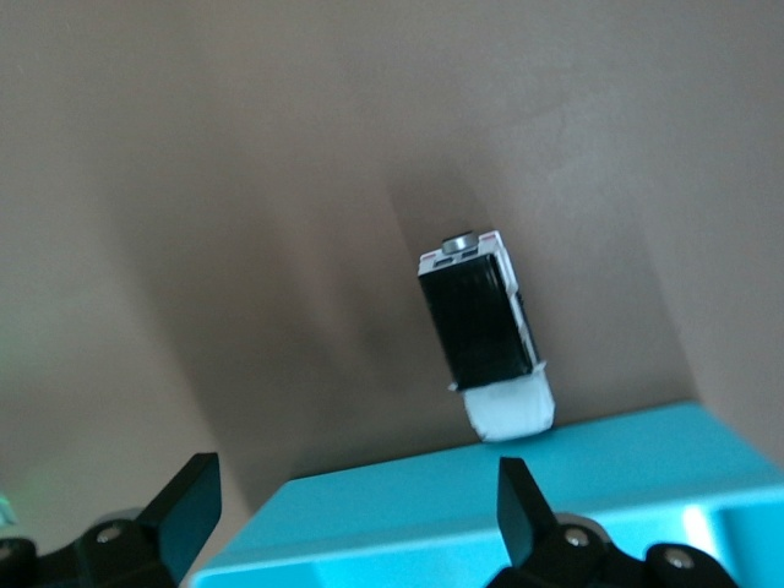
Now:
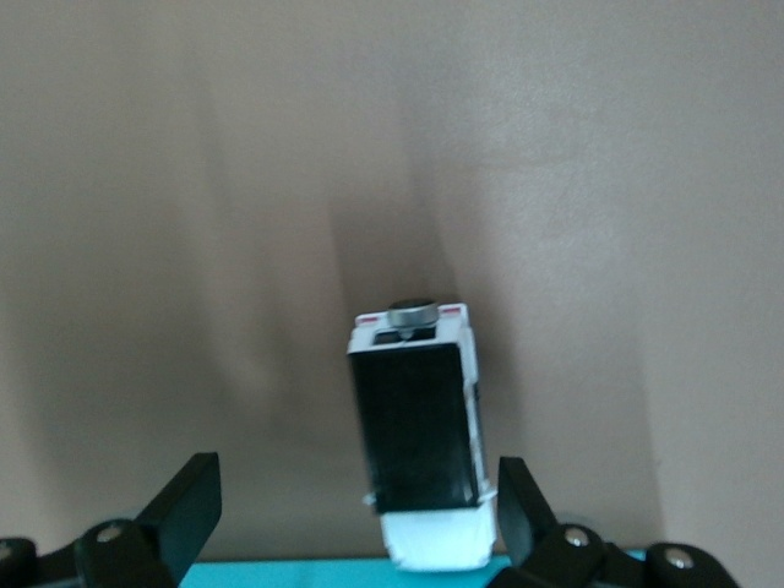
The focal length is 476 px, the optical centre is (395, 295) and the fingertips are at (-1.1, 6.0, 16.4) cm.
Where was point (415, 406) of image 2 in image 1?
[471, 305]
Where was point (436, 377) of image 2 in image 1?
[483, 281]
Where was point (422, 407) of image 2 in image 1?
[476, 305]
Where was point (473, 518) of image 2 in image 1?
[533, 386]
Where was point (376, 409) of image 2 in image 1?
[444, 312]
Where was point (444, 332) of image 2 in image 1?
[483, 249]
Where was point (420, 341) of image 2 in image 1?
[467, 257]
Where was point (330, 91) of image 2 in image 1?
[370, 96]
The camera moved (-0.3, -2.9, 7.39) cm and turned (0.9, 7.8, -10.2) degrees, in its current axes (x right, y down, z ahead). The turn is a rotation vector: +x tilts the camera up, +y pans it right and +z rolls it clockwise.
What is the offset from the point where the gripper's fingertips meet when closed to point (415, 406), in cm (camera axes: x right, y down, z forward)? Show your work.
Same point in image 1: (471, 305)
Lens distortion: small
Without the rotation = (471, 305) rotated by (-0.9, -7.8, 10.2) degrees = (402, 320)
Shift in y = 320 - 406 = -86 px
Pixels from centre = 320 - 295 = 25 px
Depth = (focal length * move down - pixels from centre * move ahead) / shift = (476 * (-2.9) - 25 * 7.39) / (-86) = (-1380.4 - 184.75) / (-86) = -1565.15 / (-86) = 18.2 cm
Right of the camera = (x - centre x) * depth / focal length = (415 - 395) * 18.2 / 476 = 0.8 cm
Down from the camera = (y - centre y) * depth / focal length = (406 - 295) * 18.2 / 476 = 4.2 cm
From the fingertips = (right, down, depth) - fingertips = (0.8, 4.2, 18.2) - (-1.1, 6.0, 16.4) = (1.9, -1.8, 1.8) cm
Would closing now pinch that exact spot? no
